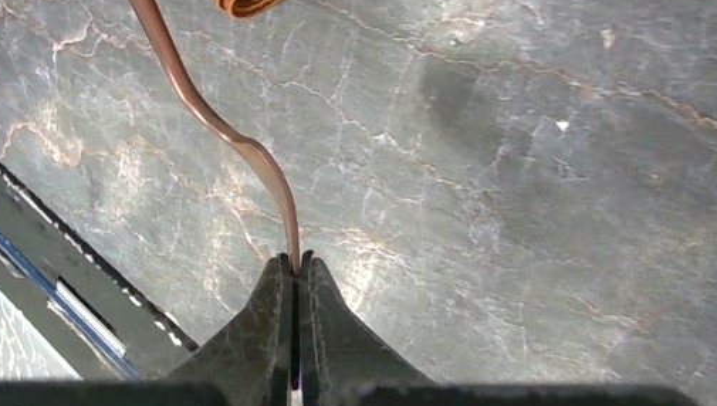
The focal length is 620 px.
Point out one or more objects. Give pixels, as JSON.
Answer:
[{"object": "slender copper utensil", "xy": [161, 29]}]

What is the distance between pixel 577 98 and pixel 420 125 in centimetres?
4.6

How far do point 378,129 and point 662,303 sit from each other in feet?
0.305

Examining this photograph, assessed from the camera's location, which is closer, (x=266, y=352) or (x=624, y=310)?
(x=266, y=352)

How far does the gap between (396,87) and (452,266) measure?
6.0 cm

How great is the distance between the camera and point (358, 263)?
0.223 metres

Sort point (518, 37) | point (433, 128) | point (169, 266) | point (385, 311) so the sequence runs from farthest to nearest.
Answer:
point (169, 266) → point (385, 311) → point (433, 128) → point (518, 37)

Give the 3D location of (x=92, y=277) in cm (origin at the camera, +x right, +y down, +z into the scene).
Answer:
(-15.6, 4.4, 34.7)

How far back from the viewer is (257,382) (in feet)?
0.249

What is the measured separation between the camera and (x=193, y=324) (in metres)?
0.303

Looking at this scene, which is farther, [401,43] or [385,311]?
[385,311]

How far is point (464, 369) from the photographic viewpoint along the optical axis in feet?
0.699

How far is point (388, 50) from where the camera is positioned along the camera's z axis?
0.184 meters

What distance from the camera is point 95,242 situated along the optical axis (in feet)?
1.085

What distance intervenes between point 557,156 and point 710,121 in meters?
0.036

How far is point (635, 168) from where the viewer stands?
15.8 cm

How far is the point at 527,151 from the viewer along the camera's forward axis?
17.2 centimetres

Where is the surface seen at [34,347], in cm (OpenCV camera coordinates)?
(-24.2, 10.8, 43.7)
